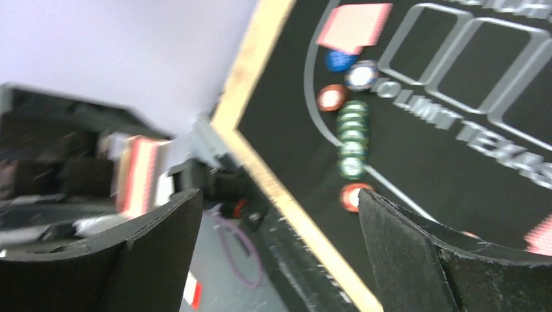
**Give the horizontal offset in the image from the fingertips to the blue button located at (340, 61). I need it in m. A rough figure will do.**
right 0.10 m

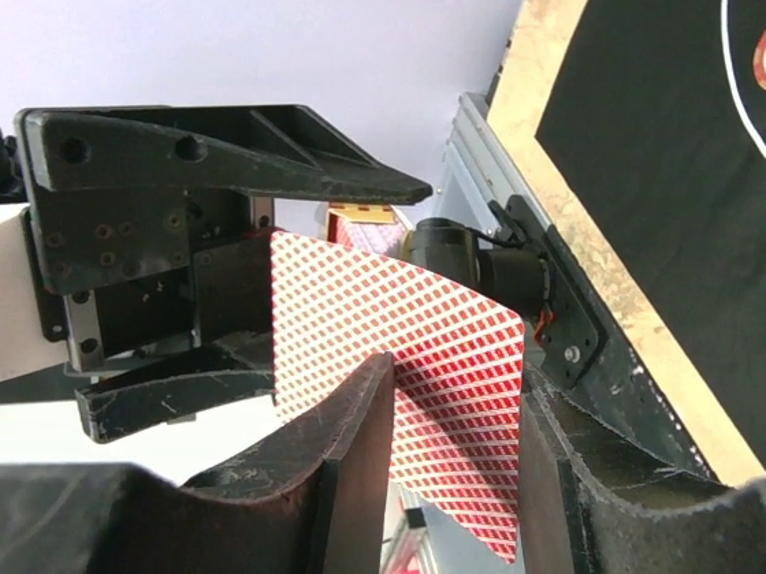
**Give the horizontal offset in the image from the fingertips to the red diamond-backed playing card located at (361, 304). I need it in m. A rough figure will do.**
left 0.02 m

